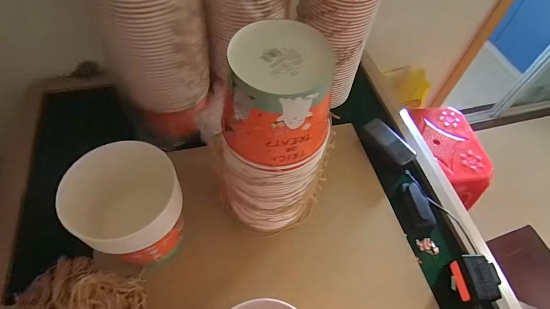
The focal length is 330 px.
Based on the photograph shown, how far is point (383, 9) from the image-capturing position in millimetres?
1425

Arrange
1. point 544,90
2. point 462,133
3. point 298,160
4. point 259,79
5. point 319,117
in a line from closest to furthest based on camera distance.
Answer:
1. point 259,79
2. point 319,117
3. point 298,160
4. point 462,133
5. point 544,90

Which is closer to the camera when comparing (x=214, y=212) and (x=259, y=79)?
(x=259, y=79)

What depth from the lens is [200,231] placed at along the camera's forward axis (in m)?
0.611

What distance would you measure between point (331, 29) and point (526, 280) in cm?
98.7

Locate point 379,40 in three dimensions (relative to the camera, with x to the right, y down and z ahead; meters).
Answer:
(0.481, -0.523, 1.497)

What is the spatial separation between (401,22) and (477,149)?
691mm

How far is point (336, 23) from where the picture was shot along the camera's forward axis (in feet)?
2.078

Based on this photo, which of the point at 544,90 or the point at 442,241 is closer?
the point at 442,241

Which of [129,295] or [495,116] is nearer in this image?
[129,295]

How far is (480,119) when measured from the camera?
7.358ft

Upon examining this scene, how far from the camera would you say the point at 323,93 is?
0.380 metres

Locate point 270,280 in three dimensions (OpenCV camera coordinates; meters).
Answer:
(-0.009, 0.232, 0.601)

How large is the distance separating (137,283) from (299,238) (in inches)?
11.81

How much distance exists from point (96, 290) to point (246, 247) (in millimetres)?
255

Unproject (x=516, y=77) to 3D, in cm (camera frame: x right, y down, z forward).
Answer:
(145.7, -46.5, 197.2)

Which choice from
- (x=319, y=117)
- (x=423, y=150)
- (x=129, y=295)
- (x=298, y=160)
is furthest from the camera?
(x=423, y=150)

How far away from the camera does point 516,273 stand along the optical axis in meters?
1.029

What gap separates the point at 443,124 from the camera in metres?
1.078

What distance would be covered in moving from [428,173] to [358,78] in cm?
30.2

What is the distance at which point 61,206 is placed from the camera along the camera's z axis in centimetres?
45.0

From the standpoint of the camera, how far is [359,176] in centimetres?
73.1

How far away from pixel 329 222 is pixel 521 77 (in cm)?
197.3
